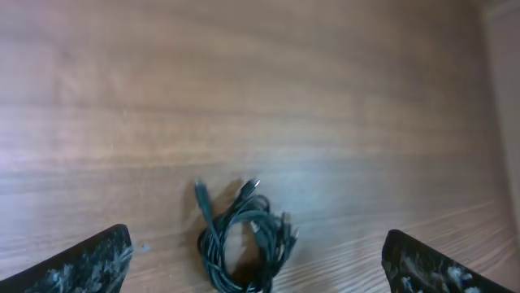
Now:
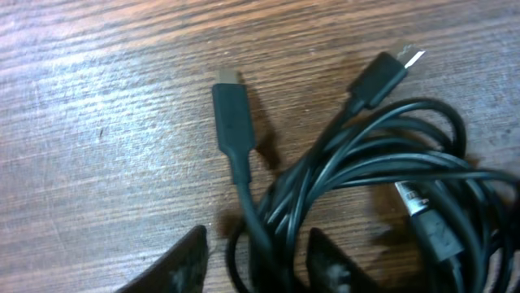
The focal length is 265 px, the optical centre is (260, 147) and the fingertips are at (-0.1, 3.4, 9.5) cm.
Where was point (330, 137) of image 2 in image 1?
[235, 204]
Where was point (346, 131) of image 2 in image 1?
[241, 203]
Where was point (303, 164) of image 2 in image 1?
[228, 213]
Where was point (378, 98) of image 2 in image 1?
[248, 194]
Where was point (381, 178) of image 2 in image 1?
[247, 219]
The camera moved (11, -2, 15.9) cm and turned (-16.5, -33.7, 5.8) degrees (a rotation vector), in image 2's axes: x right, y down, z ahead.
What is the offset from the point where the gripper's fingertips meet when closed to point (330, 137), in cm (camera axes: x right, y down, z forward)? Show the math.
Same point in image 1: (235, 204)
Lens distortion: small
With the camera's turn undone = (235, 204) rotated by (16.5, 33.7, -5.8) degrees = (405, 121)
Disparity in x = 405 - 330 = 75 px
Pixels from centre = 405 - 260 = 145 px
Depth = (focal length × move right - pixels from centre × move ahead) / disparity = (265 × 11 - 145 × 15.9) / 75 = (2915 - 2305.5) / 75 = 609.5 / 75 = 8.1 cm
Right of the camera = (x - centre x) × depth / focal length = (330 - 260) × 8.1 / 265 = 2.1 cm
Down from the camera = (y - centre y) × depth / focal length = (137 - 147) × 8.1 / 265 = -0.3 cm
Offset = (right, down, depth) - fingertips = (2.1, -0.3, 8.1) - (-0.1, 3.4, 9.5) = (2.2, -3.7, -1.4) cm
Between the fingers? no
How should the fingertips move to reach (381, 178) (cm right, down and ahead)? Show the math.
Same point in image 1: (247, 219)
Lens distortion: small
With the camera's turn undone = (247, 219) rotated by (16.5, 33.7, -5.8) degrees = (421, 136)
Disparity in y = 136 - 178 = -42 px
Pixels from centre = 136 - 147 = -11 px
Depth = (focal length × move down - pixels from centre × move ahead) / disparity = (265 × (-2) - (-11) × 15.9) / (-42) = (-530 - (-174.9)) / (-42) = -355.1 / (-42) = 8.5 cm
Right of the camera = (x - centre x) × depth / focal length = (381 - 260) × 8.5 / 265 = 3.9 cm
Down from the camera = (y - centre y) × depth / focal length = (178 - 147) × 8.5 / 265 = 1.0 cm
Offset = (right, down, depth) - fingertips = (3.9, 1.0, 8.5) - (-0.1, 3.4, 9.5) = (4.0, -2.4, -1.0) cm
Between the fingers? no
